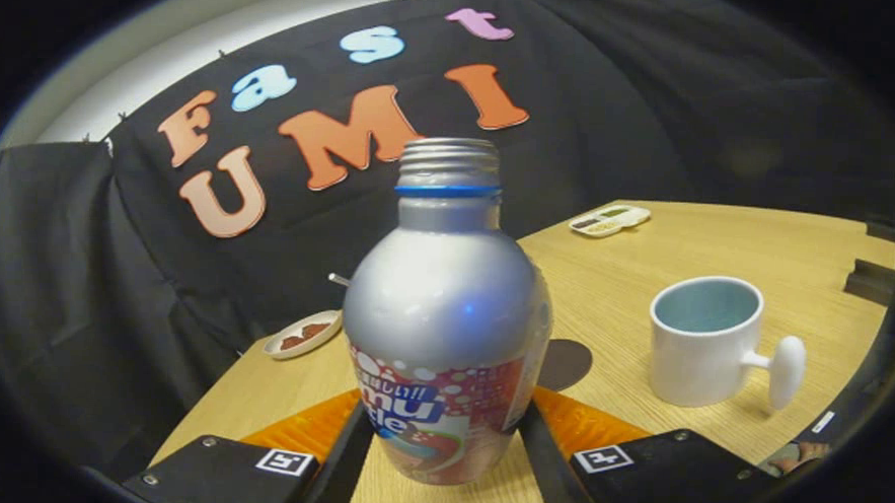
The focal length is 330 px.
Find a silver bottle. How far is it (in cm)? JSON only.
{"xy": [447, 317], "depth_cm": 8.2}
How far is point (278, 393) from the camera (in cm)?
42.9
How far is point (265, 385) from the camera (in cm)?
47.6
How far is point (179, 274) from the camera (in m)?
0.765
